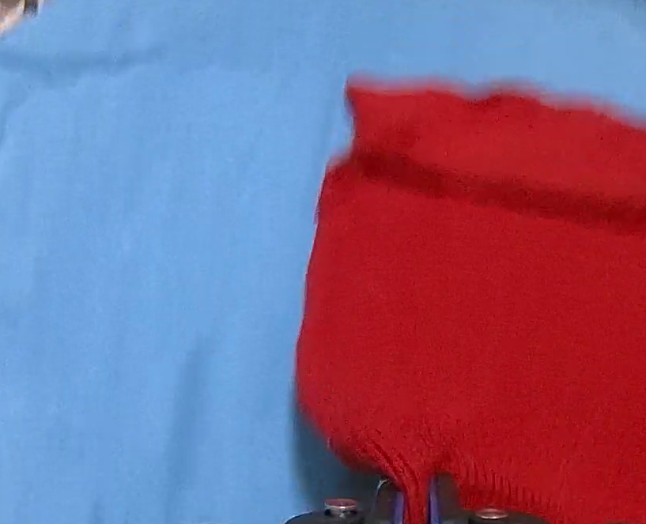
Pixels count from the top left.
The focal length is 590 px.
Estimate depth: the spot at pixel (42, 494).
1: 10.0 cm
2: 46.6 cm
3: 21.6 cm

3

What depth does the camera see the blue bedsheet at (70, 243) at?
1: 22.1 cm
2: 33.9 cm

2

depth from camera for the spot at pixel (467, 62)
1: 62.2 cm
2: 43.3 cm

1

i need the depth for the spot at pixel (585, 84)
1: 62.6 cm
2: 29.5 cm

1

